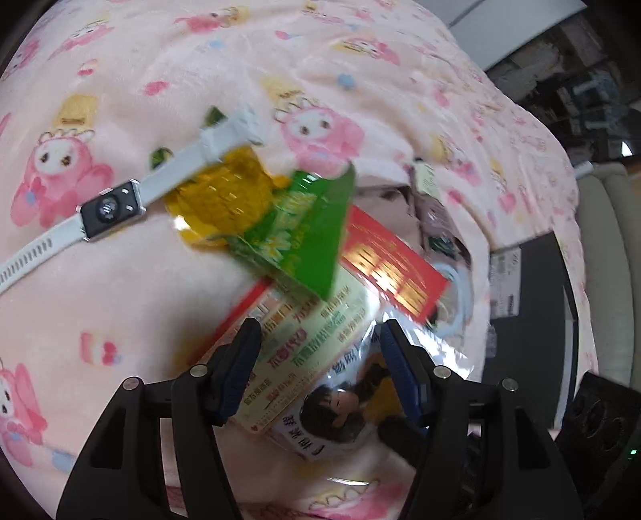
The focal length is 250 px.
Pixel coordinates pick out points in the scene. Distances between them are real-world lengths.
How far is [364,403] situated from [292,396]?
0.124 ft

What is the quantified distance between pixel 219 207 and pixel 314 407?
0.111 m

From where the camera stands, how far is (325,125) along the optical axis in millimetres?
175

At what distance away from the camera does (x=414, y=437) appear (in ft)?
0.290

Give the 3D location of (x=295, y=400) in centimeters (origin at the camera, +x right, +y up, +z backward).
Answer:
(-1.2, -7.0, -11.0)

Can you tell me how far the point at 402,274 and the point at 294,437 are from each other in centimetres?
10.8

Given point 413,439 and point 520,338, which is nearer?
point 413,439

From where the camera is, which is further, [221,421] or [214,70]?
[214,70]

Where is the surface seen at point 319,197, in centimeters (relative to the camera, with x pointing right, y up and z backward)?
(0.1, 4.0, -14.8)

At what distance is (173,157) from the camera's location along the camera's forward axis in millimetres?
102

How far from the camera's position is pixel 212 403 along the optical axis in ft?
0.207

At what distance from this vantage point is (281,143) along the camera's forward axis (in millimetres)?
155

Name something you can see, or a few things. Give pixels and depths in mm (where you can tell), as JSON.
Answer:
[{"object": "clear plastic bag", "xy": [445, 345]}, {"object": "green sachet", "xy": [308, 232], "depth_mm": 131}, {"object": "pink cartoon blanket", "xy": [160, 81], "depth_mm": 107}, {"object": "red packet", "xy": [394, 266], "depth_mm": 132}, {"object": "yellow sachet", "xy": [226, 199], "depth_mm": 113}, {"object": "printed card packet", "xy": [312, 352], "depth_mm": 116}]

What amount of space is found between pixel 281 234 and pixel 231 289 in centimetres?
4.1

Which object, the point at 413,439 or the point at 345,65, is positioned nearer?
the point at 413,439

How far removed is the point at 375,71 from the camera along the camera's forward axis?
21.4 cm

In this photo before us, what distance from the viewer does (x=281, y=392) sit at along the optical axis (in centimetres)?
11.0

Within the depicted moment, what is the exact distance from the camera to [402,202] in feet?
0.561
